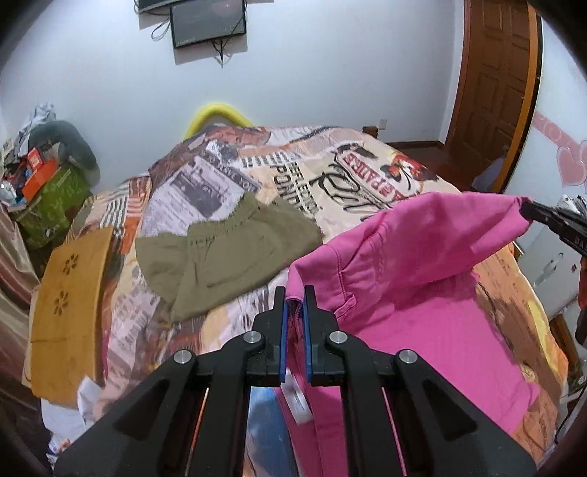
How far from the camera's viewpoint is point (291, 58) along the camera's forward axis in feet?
3.427

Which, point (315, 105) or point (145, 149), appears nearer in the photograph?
point (145, 149)

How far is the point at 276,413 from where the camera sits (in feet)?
0.594

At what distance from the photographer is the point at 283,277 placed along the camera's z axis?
0.313m

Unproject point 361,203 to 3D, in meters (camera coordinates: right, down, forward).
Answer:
(0.134, -0.066, 0.438)

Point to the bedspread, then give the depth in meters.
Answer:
(330, 172), 0.518 meters

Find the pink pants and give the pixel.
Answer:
(414, 264)

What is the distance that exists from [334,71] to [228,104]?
2.362ft

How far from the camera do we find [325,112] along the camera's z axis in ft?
4.568

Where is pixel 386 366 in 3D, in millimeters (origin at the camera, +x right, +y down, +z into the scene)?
(34, 47, 67)

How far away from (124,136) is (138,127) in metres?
0.114

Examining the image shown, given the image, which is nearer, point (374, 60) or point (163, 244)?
point (163, 244)

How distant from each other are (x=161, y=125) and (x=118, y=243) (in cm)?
88.7

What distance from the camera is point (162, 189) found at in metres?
0.505

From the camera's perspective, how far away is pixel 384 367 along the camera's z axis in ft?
0.220

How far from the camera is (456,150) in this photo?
5.514ft

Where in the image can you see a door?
[495, 91]

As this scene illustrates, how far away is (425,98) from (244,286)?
2.163 metres

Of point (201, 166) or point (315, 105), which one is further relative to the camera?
point (315, 105)

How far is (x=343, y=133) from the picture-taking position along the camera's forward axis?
59.0 centimetres

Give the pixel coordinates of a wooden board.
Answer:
[69, 308]
